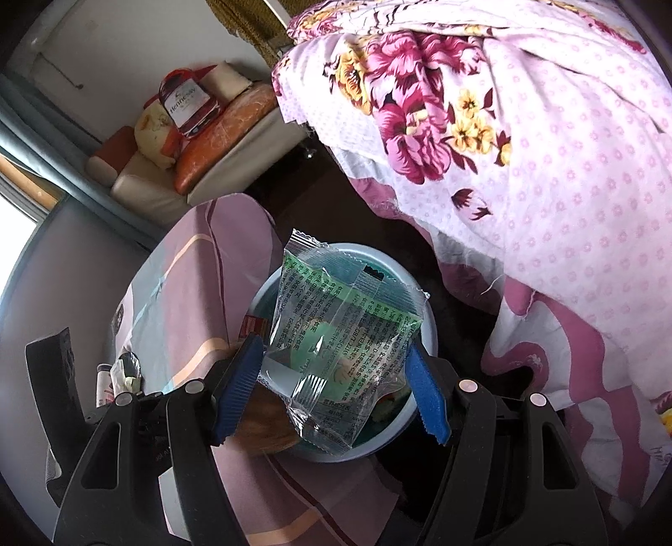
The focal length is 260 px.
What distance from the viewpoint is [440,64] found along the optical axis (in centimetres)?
15.6

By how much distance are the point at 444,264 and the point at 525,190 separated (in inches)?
10.77

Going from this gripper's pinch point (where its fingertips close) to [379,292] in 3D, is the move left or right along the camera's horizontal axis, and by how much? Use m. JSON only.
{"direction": "right", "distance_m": 0.021}

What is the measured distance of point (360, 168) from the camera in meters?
0.492

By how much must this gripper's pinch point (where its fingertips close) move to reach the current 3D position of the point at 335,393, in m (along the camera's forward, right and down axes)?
(-0.012, 0.001, 0.024)

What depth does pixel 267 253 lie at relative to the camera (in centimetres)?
54.8

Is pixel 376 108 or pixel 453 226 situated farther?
pixel 453 226

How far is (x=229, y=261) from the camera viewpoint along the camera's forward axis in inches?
17.19

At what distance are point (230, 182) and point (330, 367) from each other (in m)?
1.153

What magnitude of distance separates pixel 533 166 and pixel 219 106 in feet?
4.643

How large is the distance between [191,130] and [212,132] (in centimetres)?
18.4

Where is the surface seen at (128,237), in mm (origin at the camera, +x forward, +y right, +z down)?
(1041, -1067, -179)

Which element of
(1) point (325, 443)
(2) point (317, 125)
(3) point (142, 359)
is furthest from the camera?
(2) point (317, 125)

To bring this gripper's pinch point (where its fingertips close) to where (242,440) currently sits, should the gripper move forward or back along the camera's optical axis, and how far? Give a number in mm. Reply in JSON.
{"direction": "forward", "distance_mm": 59}

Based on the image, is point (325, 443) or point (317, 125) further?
point (317, 125)

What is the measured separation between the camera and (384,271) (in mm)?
267

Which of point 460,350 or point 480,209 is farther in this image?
point 460,350

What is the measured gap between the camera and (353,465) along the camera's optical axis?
275 mm

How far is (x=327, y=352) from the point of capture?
0.117 meters

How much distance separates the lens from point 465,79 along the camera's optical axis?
142 mm

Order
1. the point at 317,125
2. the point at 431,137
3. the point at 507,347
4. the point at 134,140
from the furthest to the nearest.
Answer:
the point at 134,140 > the point at 317,125 > the point at 507,347 > the point at 431,137

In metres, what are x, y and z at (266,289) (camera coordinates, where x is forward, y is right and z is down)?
(0.325, -0.085, 0.023)

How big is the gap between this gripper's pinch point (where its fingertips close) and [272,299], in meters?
0.218

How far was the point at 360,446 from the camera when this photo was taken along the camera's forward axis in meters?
0.188

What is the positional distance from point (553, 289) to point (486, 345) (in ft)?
0.768

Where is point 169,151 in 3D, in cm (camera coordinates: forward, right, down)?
(110.8, -89.6, -66.0)

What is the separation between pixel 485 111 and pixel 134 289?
2.241 ft
